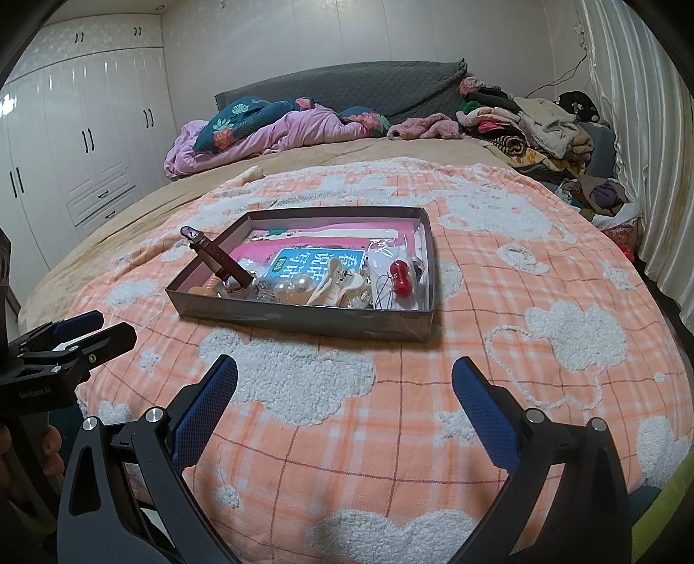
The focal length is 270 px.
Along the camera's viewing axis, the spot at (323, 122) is 136 cm out.
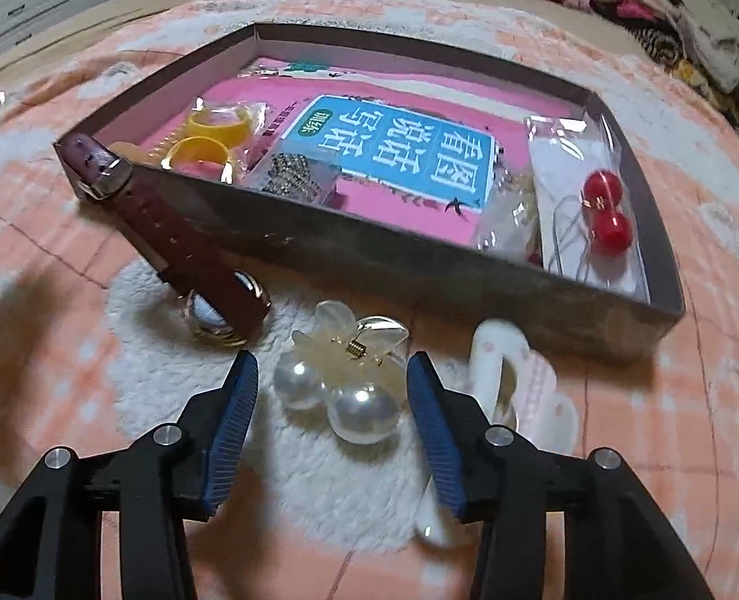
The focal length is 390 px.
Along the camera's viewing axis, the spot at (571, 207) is 14 cm out.
